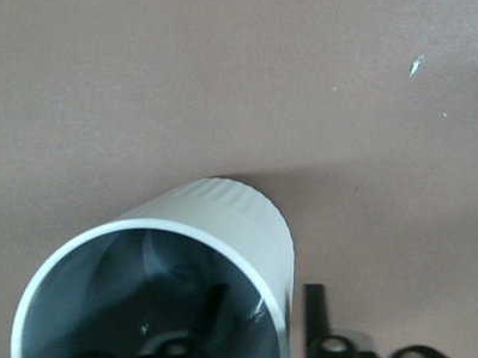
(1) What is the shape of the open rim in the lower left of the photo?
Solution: Round.
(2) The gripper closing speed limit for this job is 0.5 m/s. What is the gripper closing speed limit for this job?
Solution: 0.5 m/s.
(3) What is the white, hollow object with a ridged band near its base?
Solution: A cup.
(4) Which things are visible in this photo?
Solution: A white cup and parts of a black gripper are visible on or above a brown surface.
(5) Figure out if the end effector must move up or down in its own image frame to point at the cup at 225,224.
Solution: up
